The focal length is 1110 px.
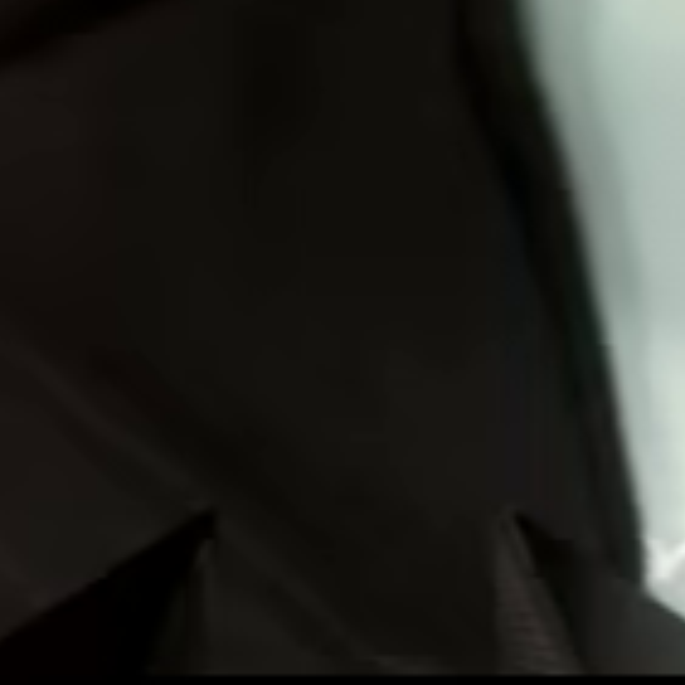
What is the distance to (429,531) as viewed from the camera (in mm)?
239

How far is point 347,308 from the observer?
22.6 centimetres

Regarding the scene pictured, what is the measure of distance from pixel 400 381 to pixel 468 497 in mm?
29

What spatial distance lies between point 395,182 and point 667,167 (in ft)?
0.165

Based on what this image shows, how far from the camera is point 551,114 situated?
19.2 cm

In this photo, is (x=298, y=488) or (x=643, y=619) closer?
(x=643, y=619)

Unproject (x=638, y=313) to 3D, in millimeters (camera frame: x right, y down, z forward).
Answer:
(53, -5, 199)

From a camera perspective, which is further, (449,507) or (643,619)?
(449,507)

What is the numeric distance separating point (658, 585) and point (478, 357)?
0.056 metres

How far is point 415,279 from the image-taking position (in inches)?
8.50

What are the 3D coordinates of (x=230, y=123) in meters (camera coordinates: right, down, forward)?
(-0.022, -0.043, 0.220)

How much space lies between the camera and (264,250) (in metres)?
0.229

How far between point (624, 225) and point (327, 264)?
0.197ft

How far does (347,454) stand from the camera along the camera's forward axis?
241mm

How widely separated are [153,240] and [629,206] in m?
0.102

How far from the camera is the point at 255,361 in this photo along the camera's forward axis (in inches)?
9.51

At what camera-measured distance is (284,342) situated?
0.236 meters

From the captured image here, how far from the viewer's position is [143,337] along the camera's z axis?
253 mm

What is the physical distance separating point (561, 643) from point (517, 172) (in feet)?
0.276

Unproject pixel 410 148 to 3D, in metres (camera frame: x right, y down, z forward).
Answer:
(0.013, -0.036, 0.205)
